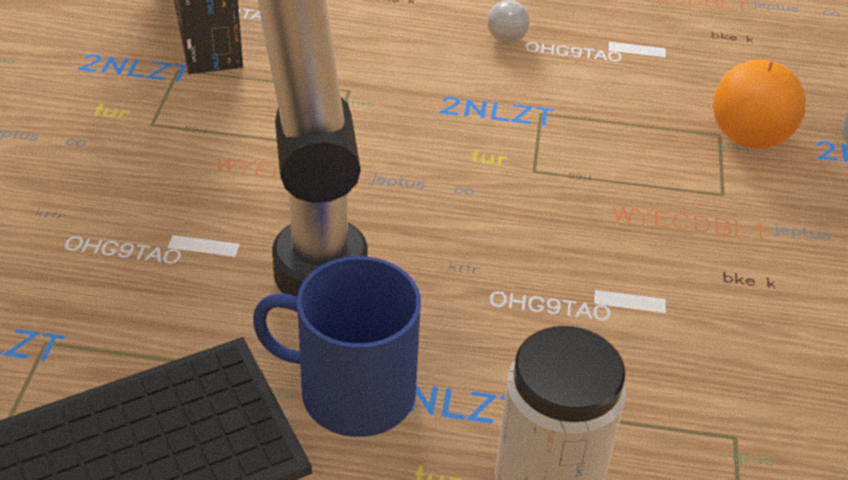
The estimated depth of the mug at (350,372) from the camera is 818 mm.
The 3D distance between the spot at (440,340) and the jar at (561,407) comes to 215 mm.
Taking depth into account, the mug at (350,372) and the spot at (763,151) are 500 mm apart.
The range from the camera to the ball at (508,21) is 1192 mm.
